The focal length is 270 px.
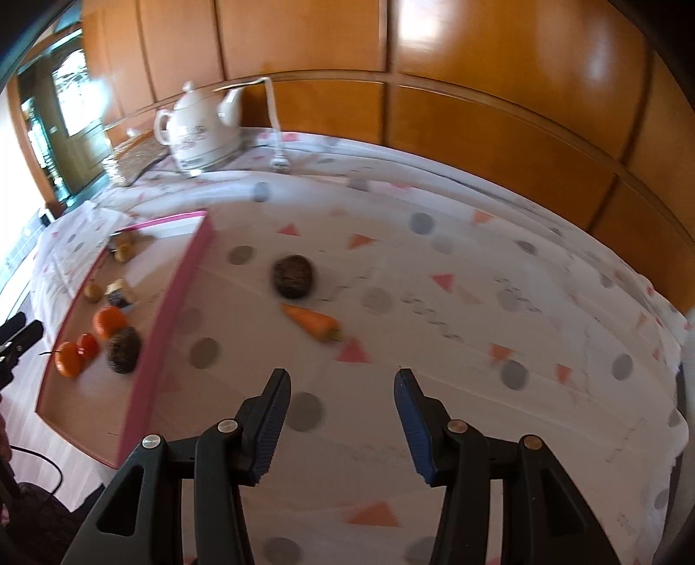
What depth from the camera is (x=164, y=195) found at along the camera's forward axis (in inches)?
14.82

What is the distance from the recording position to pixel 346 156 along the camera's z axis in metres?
0.405

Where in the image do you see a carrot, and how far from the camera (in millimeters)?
[313,321], 214 millimeters

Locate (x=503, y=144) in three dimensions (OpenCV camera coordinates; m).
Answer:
(0.238, -0.234, 0.289)

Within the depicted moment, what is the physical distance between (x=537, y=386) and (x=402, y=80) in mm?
436

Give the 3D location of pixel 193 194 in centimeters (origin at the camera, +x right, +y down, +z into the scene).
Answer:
(-23.6, -17.4, 35.6)

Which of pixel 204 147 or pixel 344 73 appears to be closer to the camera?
pixel 344 73

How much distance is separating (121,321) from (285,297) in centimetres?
17.9

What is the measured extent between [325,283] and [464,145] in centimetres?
30.7

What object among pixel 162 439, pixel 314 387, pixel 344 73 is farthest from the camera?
pixel 344 73

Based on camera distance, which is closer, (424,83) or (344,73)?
(424,83)

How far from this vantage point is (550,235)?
292mm

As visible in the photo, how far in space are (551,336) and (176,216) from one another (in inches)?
18.51

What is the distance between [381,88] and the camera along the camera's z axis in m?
0.317

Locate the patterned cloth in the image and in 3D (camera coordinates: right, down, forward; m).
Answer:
(478, 304), at (0.137, 0.001, 0.245)

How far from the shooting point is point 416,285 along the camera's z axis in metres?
0.260

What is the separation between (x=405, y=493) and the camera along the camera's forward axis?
5.91 inches

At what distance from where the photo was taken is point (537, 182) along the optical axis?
29.7 cm

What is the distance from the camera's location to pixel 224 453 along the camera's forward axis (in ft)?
0.202
